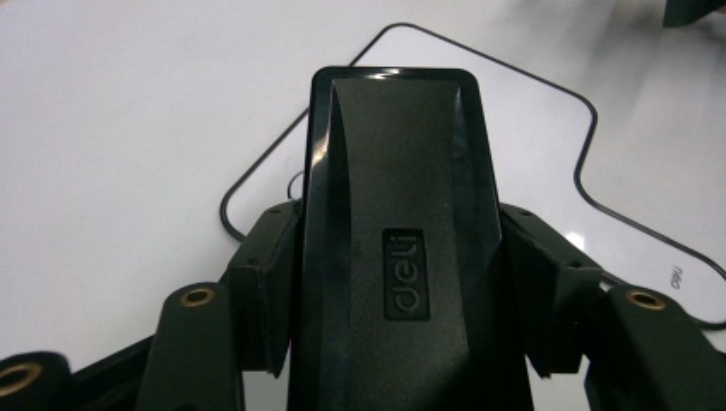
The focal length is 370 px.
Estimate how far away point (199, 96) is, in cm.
24.3
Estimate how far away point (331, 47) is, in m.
0.27
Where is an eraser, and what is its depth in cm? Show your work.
Pixel: (403, 240)
Endpoints: (300, 237), (501, 240)
Span in the image = √((501 − 300)² + (240 − 237)²) = 201 px
Real span ≈ 4.3 cm
Distance from the camera = focal length × real span ÷ span in the image = 370 × 4.3 ÷ 201 = 7.9 cm
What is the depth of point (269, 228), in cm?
8.0
